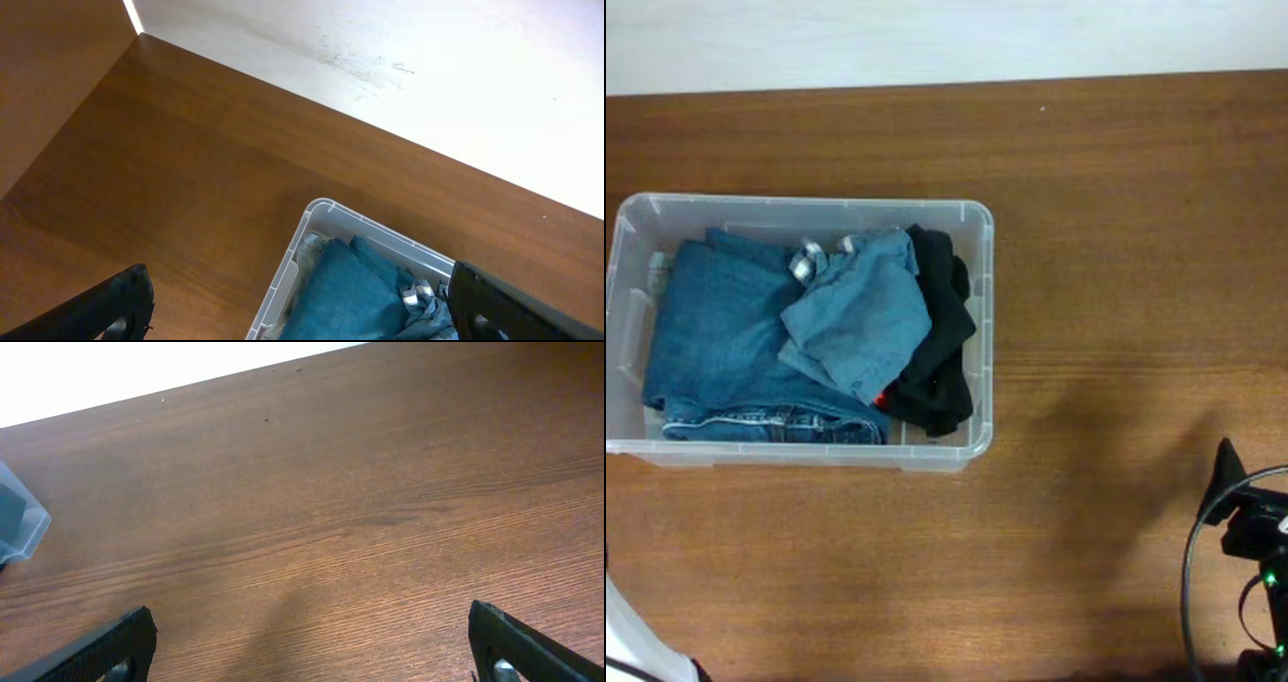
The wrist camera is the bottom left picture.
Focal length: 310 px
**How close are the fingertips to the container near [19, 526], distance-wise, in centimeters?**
37.0 centimetres.

